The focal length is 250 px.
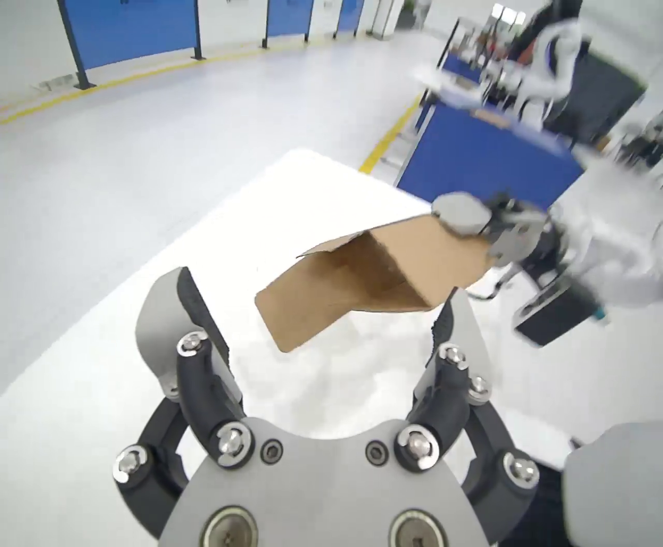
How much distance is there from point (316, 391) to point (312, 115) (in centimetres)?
269.6

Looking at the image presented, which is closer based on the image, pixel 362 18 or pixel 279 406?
pixel 279 406

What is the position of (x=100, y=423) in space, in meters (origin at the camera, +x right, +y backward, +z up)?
(-0.244, -0.254, -0.158)

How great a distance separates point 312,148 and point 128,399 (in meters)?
2.13

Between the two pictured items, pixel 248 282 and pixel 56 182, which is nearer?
pixel 248 282

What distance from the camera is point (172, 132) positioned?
1741 millimetres

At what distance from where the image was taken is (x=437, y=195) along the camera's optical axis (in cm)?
107.2

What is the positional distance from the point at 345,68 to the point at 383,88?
67.4cm

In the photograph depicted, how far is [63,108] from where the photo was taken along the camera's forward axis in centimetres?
165.6

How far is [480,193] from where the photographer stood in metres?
1.00

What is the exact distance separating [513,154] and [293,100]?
233.0 cm

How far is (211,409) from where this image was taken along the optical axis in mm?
69

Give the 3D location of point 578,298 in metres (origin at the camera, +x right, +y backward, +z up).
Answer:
(0.210, -0.190, -0.015)

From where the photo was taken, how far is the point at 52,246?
1061 mm

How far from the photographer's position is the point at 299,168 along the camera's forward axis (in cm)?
61.3

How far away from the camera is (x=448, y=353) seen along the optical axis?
85 mm

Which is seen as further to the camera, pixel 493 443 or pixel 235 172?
pixel 235 172

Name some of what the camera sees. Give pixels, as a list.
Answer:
- carton (362, 281)
